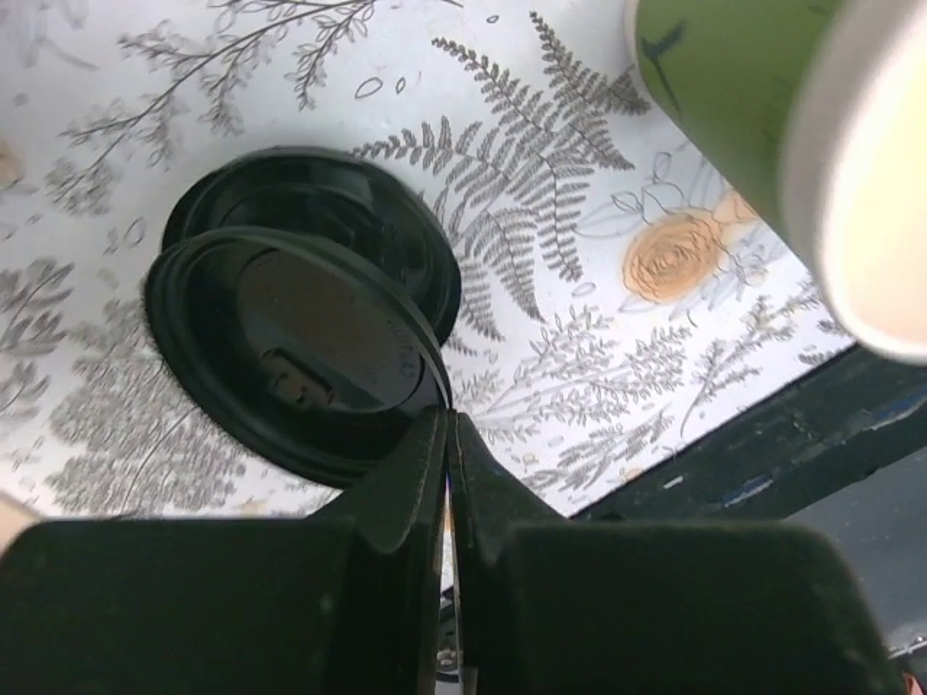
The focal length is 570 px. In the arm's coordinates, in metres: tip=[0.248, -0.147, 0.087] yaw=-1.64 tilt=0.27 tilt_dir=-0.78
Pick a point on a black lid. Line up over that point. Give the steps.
Black lid: pixel (300, 348)
Spot straight below the gripper: (418, 298)
Offset right in the picture ≈ -0.038 m
Offset up in the picture ≈ 0.006 m, ignoring height (the point only appears below the landing spot because of the viewpoint)
Picture right, in the arm's axes = (cos(yaw), sin(yaw)) = (cos(-1.64), sin(-1.64)) = (-0.069, -0.998)
Picture up, in the arm's axes = (-sin(yaw), cos(yaw)) = (0.998, -0.069)
Move = offset right × picture right + offset up × picture up = -0.038 × (-0.069, -0.998) + 0.006 × (0.998, -0.069) = (0.009, 0.038) m
Goal = tip + move = (0.248, -0.147) + (0.009, 0.038) = (0.257, -0.109) m
Length of the move = √(0.009² + 0.038²) = 0.039 m
Lined up before moving (within 0.02 m)? 0.039 ≥ 0.02, so no
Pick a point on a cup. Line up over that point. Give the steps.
Cup: pixel (800, 94)
Spot straight below the gripper: (418, 298)
Offset right in the picture ≈ 0.049 m
Offset up in the picture ≈ 0.085 m
Picture right, in the arm's axes = (cos(yaw), sin(yaw)) = (cos(-1.64), sin(-1.64)) = (-0.069, -0.998)
Picture up, in the arm's axes = (-sin(yaw), cos(yaw)) = (0.998, -0.069)
Move = offset right × picture right + offset up × picture up = 0.049 × (-0.069, -0.998) + 0.085 × (0.998, -0.069) = (0.081, -0.055) m
Goal = tip + move = (0.248, -0.147) + (0.081, -0.055) = (0.329, -0.202) m
Length of the move = √(0.081² + (-0.055)²) = 0.098 m
Lined up before moving (within 0.02 m)? 0.098 ≥ 0.02, so no
